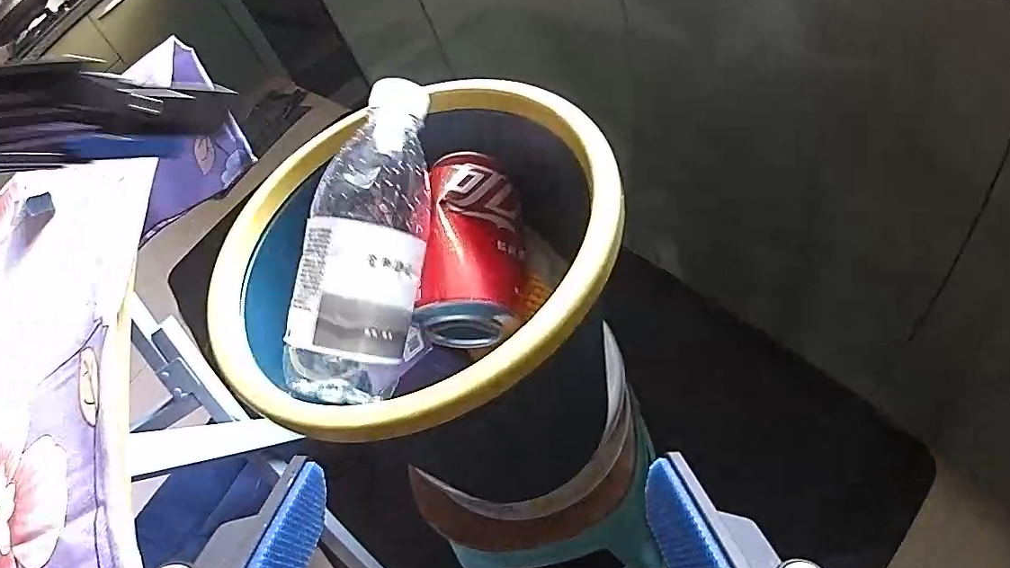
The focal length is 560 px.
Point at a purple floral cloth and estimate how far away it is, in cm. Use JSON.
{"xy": [33, 366], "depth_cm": 26.3}
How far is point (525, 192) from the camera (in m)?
0.353
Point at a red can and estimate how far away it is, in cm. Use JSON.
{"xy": [479, 239], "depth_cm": 29.9}
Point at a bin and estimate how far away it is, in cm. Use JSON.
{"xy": [597, 265], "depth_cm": 22.4}
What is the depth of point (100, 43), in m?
1.347
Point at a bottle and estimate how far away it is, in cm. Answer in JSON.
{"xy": [361, 256], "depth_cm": 26.2}
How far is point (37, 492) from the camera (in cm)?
20.6
